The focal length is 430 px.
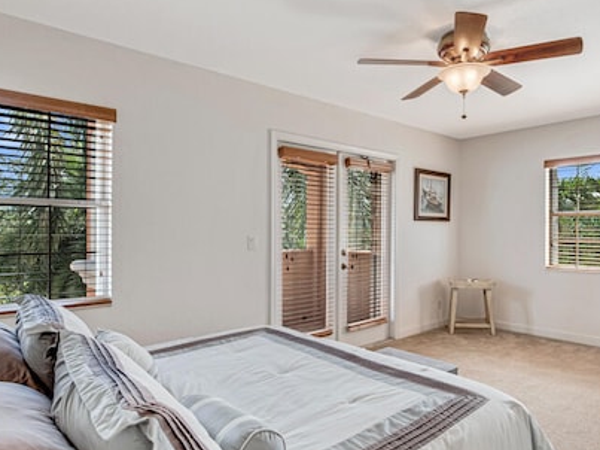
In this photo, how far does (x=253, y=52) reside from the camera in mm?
3089

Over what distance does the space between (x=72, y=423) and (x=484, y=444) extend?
1.19 m

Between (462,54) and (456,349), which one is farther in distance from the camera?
(456,349)

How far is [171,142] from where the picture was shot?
3.23m

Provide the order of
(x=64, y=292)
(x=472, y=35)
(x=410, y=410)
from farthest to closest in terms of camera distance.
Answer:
(x=64, y=292) → (x=472, y=35) → (x=410, y=410)

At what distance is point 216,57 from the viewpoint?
3.20m

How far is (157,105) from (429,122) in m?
3.01

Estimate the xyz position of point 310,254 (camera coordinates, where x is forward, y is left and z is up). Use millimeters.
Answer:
(4113, -113, -278)

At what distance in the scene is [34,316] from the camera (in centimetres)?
165

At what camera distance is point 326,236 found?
4205 mm

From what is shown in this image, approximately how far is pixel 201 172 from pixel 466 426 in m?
2.59

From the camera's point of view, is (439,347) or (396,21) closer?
(396,21)

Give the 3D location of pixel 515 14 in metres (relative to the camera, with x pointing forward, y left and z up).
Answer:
(2.39, -1.22, 1.19)

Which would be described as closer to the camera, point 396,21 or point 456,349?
point 396,21

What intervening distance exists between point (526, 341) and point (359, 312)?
1.90 metres

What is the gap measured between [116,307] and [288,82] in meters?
2.16

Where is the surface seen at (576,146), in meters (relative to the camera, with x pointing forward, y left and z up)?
(4.55, -3.05, 0.86)

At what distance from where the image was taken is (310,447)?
4.13ft

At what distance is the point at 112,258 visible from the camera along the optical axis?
295cm

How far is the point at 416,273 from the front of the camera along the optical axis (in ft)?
16.6

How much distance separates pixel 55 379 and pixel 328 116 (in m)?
3.41

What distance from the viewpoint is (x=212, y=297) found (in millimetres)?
3385

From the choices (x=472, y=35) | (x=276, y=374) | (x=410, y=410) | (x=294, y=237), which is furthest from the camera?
(x=294, y=237)
